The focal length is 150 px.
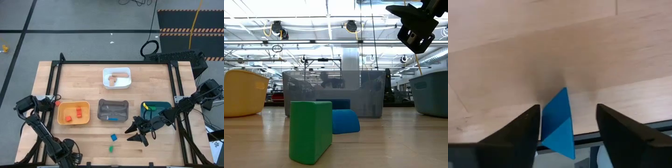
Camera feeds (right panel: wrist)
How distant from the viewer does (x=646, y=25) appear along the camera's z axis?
0.279 feet

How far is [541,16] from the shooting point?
0.263 feet

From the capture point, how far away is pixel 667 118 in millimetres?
124

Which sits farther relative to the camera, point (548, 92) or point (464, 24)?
point (548, 92)

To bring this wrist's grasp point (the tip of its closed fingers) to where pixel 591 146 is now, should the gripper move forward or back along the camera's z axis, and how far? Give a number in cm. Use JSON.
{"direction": "forward", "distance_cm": 2.9}

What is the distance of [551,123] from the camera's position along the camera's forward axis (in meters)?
0.094

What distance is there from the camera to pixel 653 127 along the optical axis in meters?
0.129

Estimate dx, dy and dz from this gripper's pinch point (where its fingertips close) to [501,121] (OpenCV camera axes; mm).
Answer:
(-52, 10, 10)

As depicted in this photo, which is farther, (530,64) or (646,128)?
(530,64)

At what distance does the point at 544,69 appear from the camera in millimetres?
97

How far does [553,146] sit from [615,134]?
0.122ft

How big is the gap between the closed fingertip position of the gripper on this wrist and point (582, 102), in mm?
14

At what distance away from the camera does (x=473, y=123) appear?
0.120 metres

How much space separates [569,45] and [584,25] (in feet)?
0.046

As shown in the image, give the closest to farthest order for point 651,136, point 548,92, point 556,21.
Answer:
point 651,136
point 556,21
point 548,92

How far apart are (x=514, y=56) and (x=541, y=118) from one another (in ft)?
0.154

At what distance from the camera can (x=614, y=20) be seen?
0.083 meters

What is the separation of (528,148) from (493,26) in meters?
0.068

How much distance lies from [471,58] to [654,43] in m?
0.111

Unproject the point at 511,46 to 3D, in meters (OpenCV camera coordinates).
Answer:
(-0.029, -0.022, 0.088)

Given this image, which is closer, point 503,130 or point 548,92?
point 503,130

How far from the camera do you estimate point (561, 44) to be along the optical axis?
0.089 m

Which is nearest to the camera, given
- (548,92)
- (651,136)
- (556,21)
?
(651,136)

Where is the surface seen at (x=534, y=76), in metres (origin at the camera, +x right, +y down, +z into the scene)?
(-0.017, -0.005, 0.099)

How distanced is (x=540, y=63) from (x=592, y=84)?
38mm

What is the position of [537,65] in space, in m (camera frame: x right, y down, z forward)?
(-0.014, -0.012, 0.095)

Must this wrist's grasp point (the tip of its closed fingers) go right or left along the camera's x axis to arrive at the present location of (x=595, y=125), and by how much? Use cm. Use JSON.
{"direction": "right", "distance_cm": 2.5}
